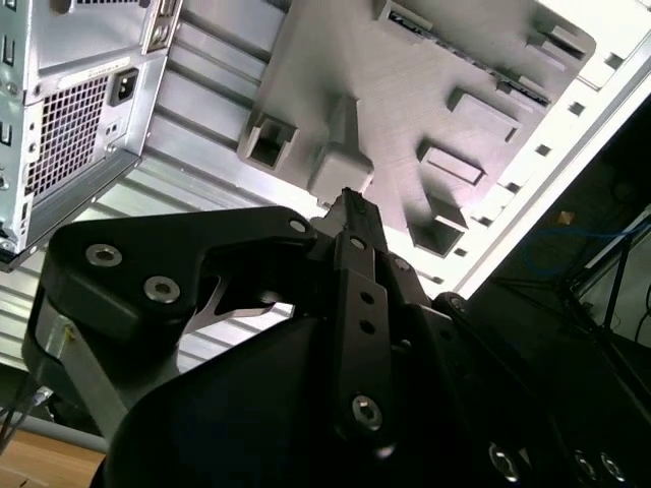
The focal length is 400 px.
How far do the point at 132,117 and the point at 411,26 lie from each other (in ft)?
0.750

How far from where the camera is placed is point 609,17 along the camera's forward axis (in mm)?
290

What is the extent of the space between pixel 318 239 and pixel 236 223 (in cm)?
3.2

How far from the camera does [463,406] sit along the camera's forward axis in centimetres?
7.5

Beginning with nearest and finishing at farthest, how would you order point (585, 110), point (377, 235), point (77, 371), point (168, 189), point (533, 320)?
point (77, 371) < point (377, 235) < point (585, 110) < point (168, 189) < point (533, 320)

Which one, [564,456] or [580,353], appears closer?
[564,456]

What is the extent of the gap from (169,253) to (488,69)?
0.974 ft

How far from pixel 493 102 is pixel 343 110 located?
12.5 cm

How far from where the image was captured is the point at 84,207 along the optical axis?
0.920ft

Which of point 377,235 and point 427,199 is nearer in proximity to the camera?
point 377,235

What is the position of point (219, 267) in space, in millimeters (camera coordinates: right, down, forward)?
(-27, 7, 104)

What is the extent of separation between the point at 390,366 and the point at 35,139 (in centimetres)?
19.9

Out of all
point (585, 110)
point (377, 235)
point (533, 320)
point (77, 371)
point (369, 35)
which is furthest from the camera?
point (533, 320)

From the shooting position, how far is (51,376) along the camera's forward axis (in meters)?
0.085

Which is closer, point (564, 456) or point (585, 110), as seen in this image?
point (564, 456)

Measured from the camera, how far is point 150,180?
1.228ft

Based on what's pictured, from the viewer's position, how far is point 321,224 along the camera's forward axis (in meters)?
0.144

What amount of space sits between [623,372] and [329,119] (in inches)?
45.29

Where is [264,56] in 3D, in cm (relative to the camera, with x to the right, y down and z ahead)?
(-4.7, -14.5, 31.5)

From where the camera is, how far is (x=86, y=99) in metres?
0.248

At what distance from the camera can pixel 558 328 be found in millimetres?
1454

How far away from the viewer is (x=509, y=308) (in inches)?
55.28

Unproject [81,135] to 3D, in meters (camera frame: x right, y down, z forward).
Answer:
(-0.161, -0.070, 0.265)
